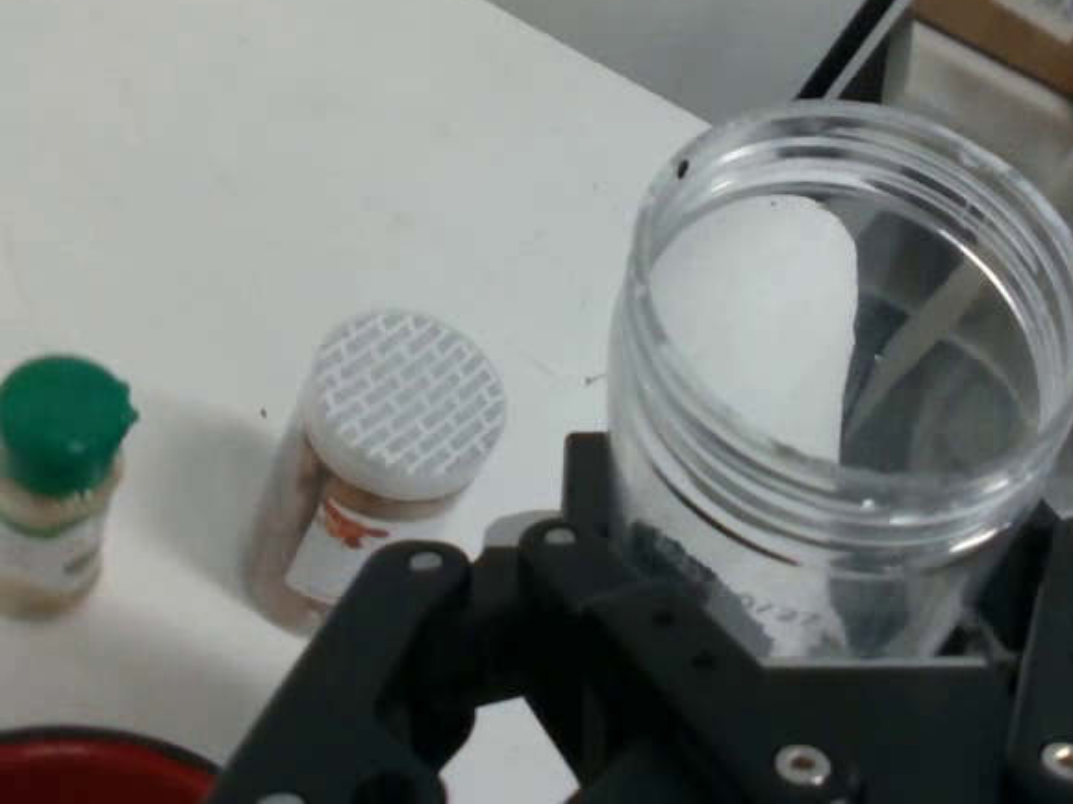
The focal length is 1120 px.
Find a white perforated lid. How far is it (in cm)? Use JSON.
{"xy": [393, 443], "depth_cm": 34.3}
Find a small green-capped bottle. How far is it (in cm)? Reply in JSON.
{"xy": [60, 473], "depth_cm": 32.2}
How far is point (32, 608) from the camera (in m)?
0.377
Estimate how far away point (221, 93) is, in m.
0.569
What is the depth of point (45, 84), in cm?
52.5
